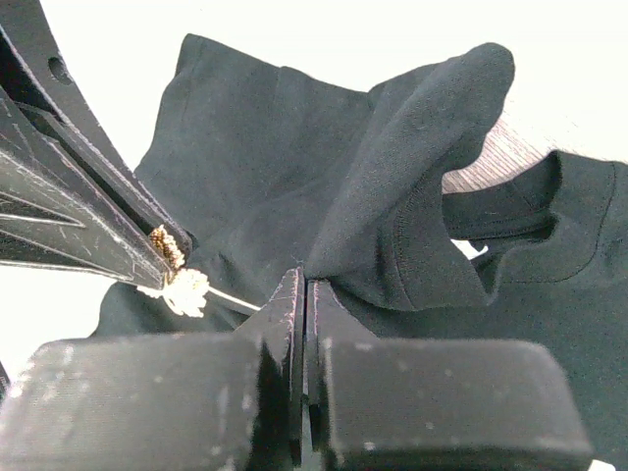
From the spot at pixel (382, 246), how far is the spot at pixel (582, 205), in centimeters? They're about 10.9 centimeters apart.
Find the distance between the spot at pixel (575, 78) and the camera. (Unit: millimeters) The depth is 204 millimeters.
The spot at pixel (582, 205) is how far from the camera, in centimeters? I'd say 19.3 centimeters.
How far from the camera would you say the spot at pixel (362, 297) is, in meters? It's roughly 0.180 meters from the lens.
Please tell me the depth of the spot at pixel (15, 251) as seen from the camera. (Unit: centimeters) Its depth is about 14.4 centimeters.
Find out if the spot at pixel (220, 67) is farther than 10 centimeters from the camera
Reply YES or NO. YES
